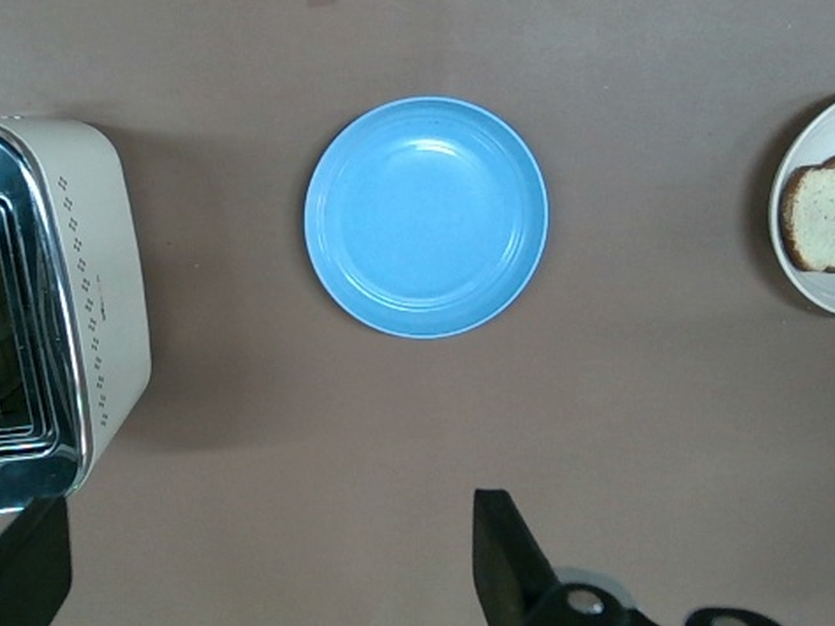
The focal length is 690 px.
Scanning the image from left to right, would you reach the toaster after or before the gripper?
before

Would the toaster survive a crop that discards the left half of the image?
no

